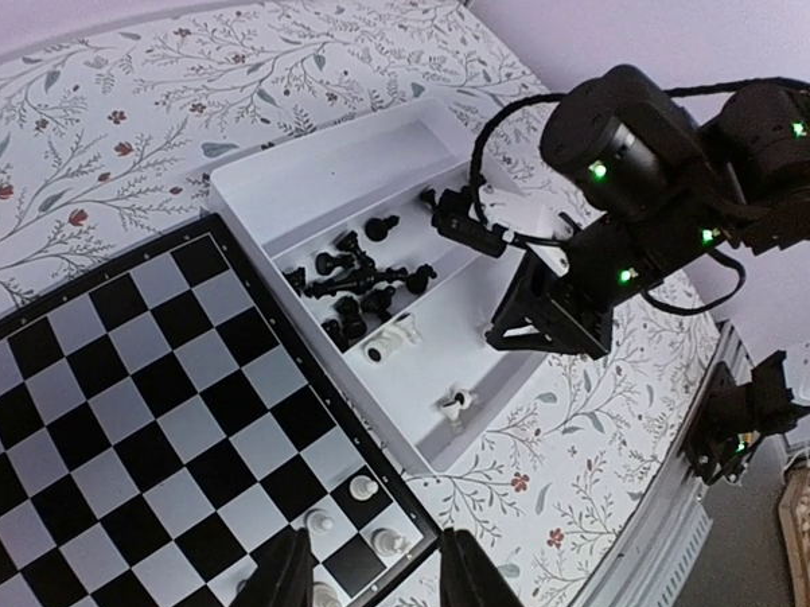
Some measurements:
The side-to-side move that centers the gripper on the white plastic chessman at (x=327, y=604) is 2.9 cm to the left.
Aiming the tool tip at the white two-compartment tray at (x=288, y=198) without moving forward requires 7.2 cm to the left and 1.9 cm up.
From the fingertips, the distance to the board at (x=147, y=424) comes to 20.2 cm.
Along where the gripper points, the separation between its tips and the white two-compartment tray at (x=288, y=198) is 30.2 cm.
